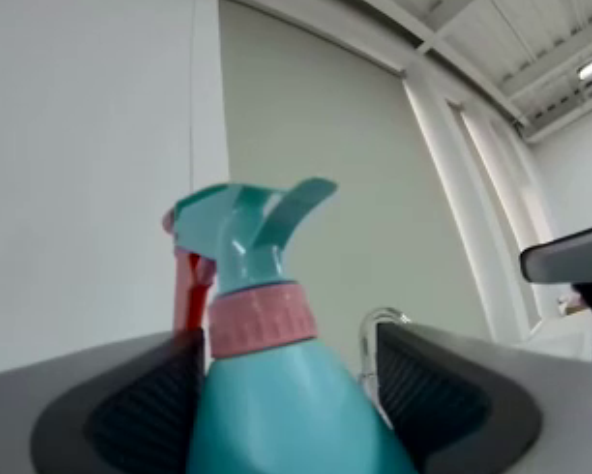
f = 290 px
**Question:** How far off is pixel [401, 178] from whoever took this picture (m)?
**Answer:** 1.395 metres

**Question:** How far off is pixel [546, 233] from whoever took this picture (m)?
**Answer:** 2.264 metres

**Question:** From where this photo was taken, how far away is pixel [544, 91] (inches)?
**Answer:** 105.9 inches

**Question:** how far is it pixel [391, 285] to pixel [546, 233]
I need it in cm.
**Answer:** 226.0 centimetres

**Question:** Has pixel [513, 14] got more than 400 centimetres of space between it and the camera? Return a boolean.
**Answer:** false

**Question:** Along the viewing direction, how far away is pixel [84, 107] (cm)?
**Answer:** 50.6 centimetres

